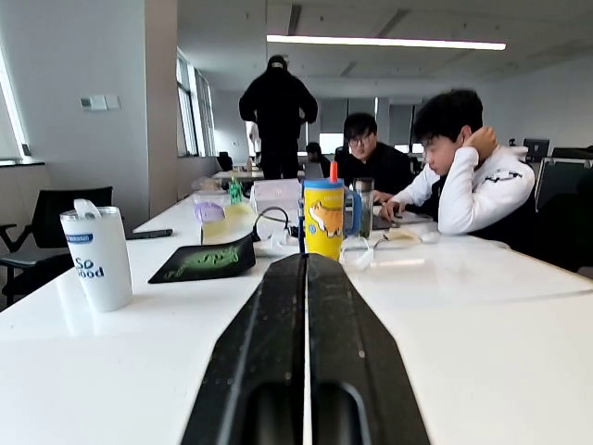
**Question:** Is pixel <148, 283> in excess of 10 inches from the lens? Write 1 for yes and 0 for no.
**Answer:** 1

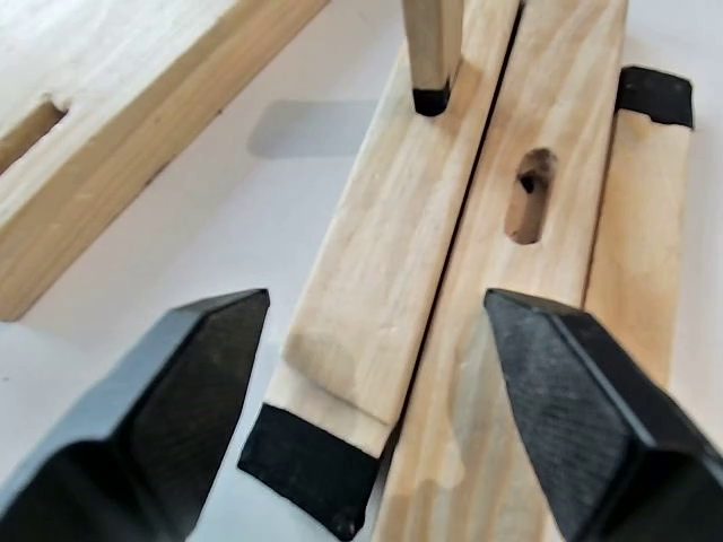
**Question:** Is pixel <190, 123> in excess of 3 inches from the lens? Write 1 for yes and 0 for no.
**Answer:** 1

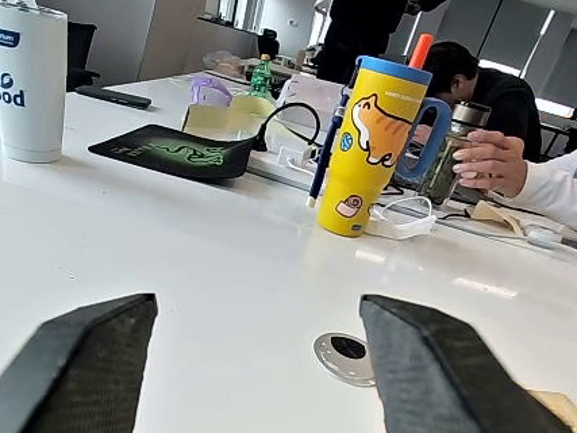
**Question:** Is pixel <61, 95> in excess of 8.1 inches from the lens? Write 1 for yes and 0 for no.
**Answer:** 1

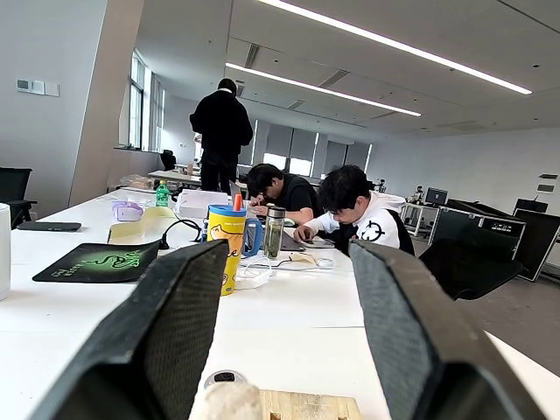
**Question:** Is pixel <196, 269> in excess of 2 inches from the lens? Write 1 for yes and 0 for no.
**Answer:** 1

